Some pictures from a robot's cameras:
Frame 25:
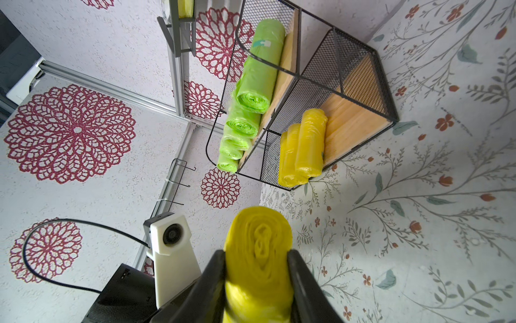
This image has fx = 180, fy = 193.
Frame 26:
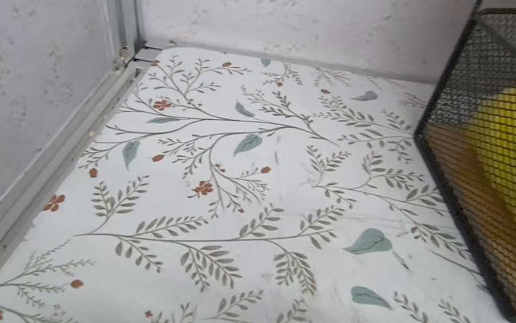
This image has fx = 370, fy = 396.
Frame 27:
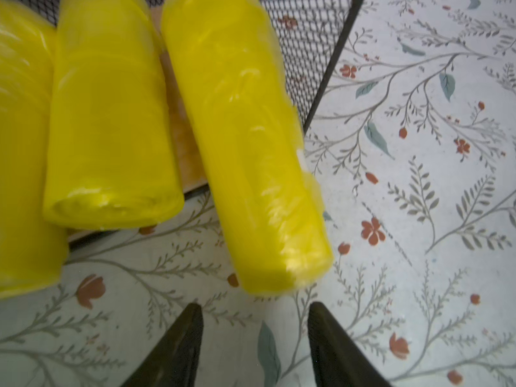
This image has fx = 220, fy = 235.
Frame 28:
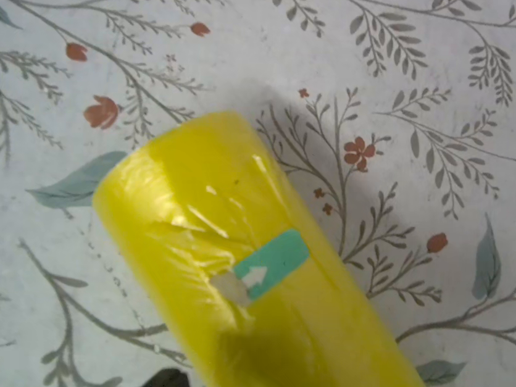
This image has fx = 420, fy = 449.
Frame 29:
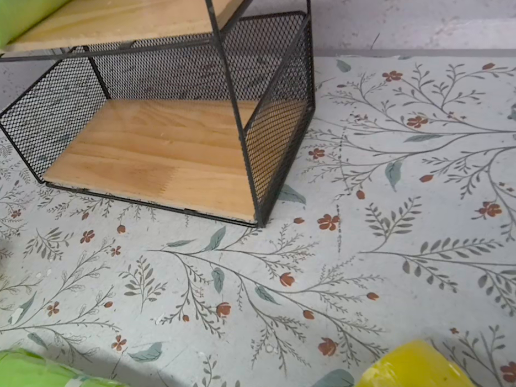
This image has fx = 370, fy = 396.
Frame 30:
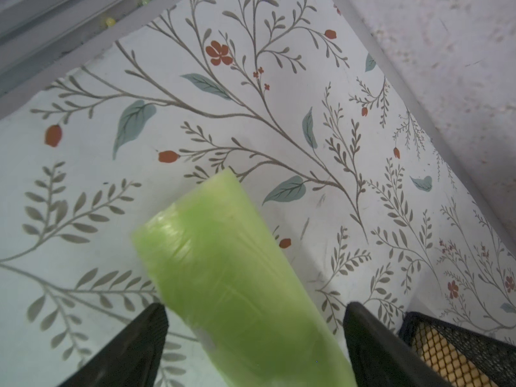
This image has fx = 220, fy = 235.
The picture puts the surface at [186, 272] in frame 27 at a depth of 5 inches.
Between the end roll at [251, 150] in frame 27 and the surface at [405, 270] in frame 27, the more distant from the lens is the surface at [405, 270] in frame 27.
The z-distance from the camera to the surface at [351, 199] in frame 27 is 6 inches.
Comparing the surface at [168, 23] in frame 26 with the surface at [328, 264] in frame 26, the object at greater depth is the surface at [168, 23] in frame 26.
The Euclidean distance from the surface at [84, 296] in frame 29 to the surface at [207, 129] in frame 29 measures 8 inches.
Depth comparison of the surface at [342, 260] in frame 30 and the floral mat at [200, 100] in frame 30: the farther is the surface at [342, 260] in frame 30.
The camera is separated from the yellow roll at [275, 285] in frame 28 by 5 inches.
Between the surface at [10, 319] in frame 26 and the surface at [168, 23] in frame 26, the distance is 14 inches.
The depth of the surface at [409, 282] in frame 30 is 7 inches.
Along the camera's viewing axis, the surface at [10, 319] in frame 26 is 7 inches out.
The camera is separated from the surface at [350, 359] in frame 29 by 10 inches.
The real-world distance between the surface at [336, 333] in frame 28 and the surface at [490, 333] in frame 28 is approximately 3 inches.
